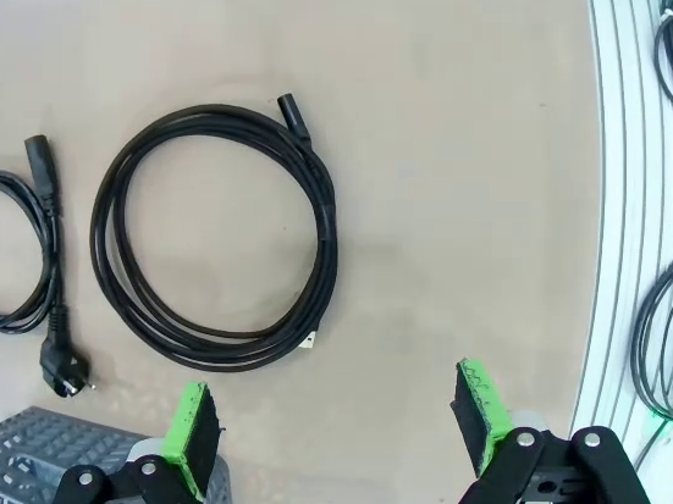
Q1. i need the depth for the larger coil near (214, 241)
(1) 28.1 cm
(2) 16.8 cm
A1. 1

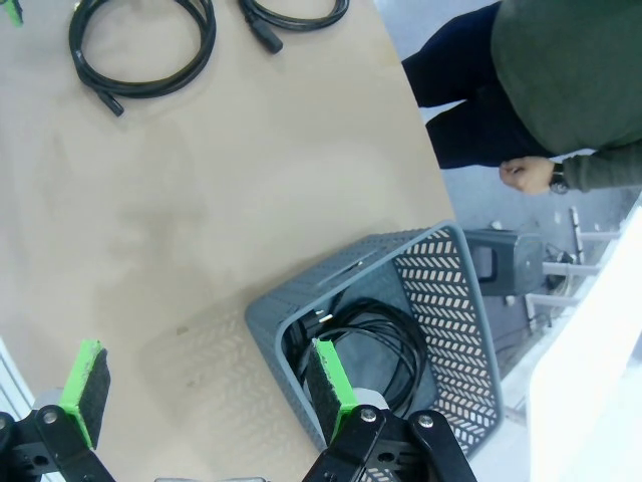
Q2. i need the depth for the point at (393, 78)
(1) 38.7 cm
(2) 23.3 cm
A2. 1

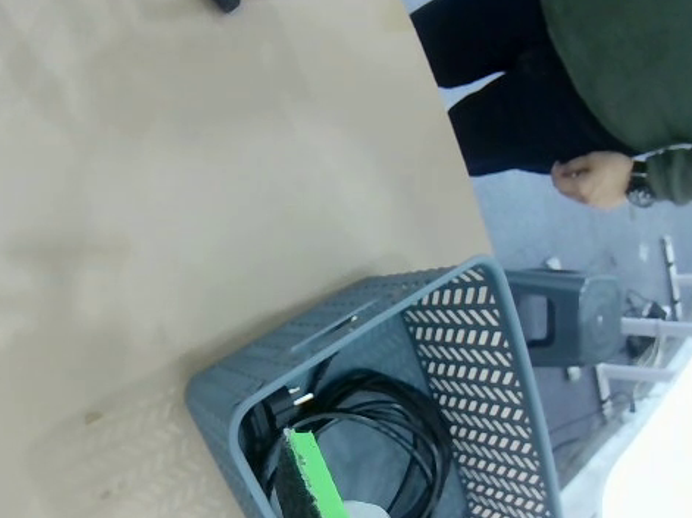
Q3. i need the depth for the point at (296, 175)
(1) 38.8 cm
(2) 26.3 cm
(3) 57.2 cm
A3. 1

